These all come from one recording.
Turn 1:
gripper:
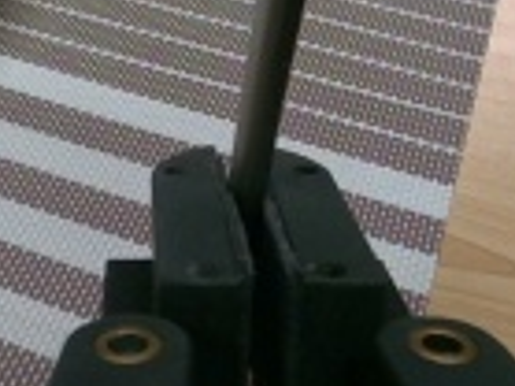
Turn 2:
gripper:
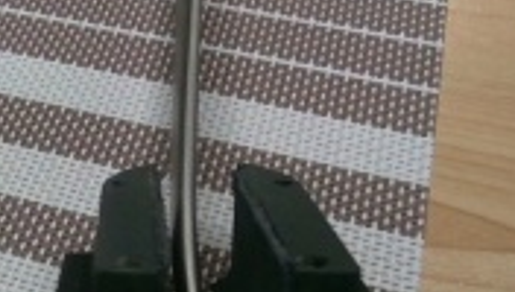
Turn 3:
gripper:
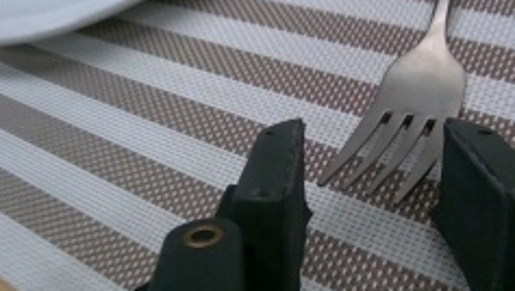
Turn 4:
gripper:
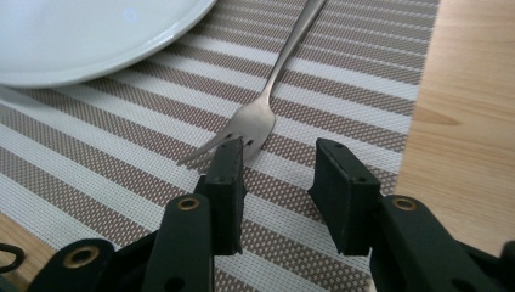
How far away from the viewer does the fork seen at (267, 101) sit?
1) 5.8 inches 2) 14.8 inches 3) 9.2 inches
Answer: 1) 5.8 inches
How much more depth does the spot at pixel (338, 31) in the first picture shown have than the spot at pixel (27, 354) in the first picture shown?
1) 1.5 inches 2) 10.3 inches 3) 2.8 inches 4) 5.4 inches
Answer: 3) 2.8 inches
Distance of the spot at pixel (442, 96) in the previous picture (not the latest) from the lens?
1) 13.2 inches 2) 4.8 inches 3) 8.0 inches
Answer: 2) 4.8 inches
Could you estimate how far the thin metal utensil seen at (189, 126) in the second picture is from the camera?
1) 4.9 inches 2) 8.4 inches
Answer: 1) 4.9 inches
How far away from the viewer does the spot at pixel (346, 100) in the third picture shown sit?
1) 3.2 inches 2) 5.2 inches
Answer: 2) 5.2 inches
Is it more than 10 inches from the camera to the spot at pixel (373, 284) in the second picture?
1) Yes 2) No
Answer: 2) No
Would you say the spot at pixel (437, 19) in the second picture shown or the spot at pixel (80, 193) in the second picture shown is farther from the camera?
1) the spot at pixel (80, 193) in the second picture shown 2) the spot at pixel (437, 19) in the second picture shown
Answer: 2) the spot at pixel (437, 19) in the second picture shown
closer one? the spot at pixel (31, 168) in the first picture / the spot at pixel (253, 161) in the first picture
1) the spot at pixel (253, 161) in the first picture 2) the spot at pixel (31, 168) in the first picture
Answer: 1) the spot at pixel (253, 161) in the first picture
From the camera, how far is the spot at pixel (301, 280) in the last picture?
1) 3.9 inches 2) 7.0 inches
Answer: 1) 3.9 inches
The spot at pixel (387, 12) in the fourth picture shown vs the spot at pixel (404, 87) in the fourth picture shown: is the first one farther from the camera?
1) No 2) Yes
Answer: 2) Yes
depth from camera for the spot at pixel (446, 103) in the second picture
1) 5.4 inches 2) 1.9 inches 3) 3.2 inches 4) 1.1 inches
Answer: 1) 5.4 inches
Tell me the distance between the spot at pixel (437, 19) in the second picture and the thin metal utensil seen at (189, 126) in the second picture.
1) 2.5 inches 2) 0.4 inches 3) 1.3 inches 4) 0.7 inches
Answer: 1) 2.5 inches
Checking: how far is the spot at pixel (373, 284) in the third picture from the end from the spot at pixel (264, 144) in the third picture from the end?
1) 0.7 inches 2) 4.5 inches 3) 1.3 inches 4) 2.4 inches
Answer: 3) 1.3 inches
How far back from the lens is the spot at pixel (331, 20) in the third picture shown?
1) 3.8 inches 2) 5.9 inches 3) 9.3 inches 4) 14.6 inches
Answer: 2) 5.9 inches
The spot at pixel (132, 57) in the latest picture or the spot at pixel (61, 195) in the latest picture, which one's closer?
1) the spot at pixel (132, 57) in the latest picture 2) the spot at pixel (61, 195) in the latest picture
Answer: 2) the spot at pixel (61, 195) in the latest picture
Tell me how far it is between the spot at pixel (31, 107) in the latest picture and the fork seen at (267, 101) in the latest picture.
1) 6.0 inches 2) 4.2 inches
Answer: 1) 6.0 inches
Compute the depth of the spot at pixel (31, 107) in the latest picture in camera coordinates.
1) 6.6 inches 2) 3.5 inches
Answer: 1) 6.6 inches
